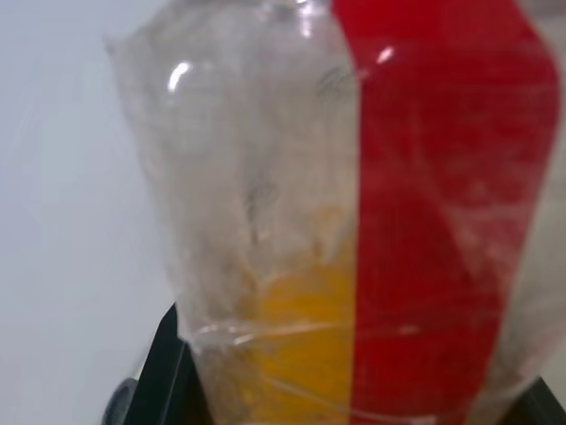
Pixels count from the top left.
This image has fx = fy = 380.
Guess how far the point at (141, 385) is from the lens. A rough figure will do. Approximately 6 centimetres
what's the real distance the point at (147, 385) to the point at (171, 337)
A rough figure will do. Approximately 1 centimetre
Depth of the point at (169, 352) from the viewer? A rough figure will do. Approximately 7 centimetres
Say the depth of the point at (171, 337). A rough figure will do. Approximately 7 centimetres
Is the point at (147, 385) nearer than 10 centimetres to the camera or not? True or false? True
